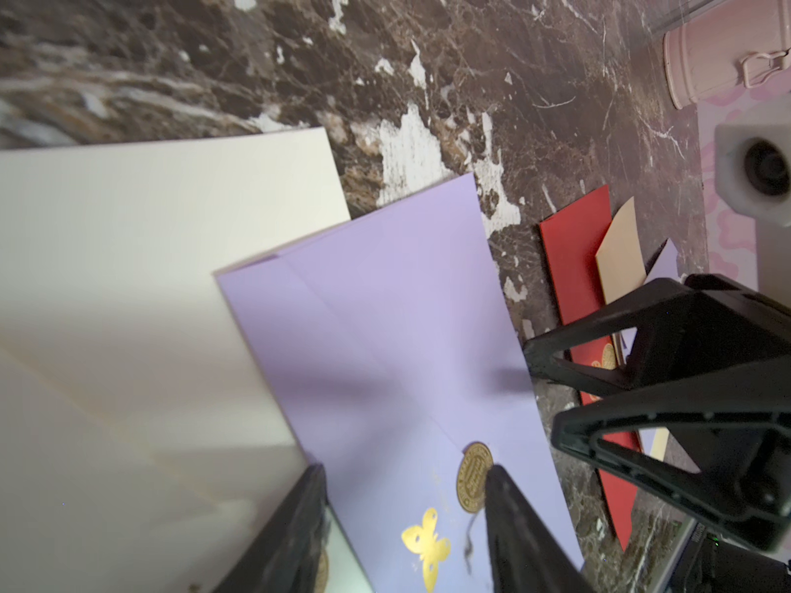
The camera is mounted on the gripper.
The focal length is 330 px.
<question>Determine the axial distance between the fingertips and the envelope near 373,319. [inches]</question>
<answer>1.4 in along the approach axis.</answer>
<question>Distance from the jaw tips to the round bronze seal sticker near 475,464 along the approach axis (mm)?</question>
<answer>35 mm in the pointing direction.</answer>
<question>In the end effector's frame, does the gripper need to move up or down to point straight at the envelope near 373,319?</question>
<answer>In the gripper frame, pointing straight at the envelope near 373,319 requires the gripper to move up.</answer>
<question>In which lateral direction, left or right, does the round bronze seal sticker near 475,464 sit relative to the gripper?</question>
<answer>Looks like right.</answer>
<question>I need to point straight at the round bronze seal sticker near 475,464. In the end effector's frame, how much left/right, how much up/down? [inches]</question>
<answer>It's 1.1 in to the right and 1.5 in down.</answer>
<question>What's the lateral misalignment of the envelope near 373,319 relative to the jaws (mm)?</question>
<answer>12 mm to the left or so.</answer>
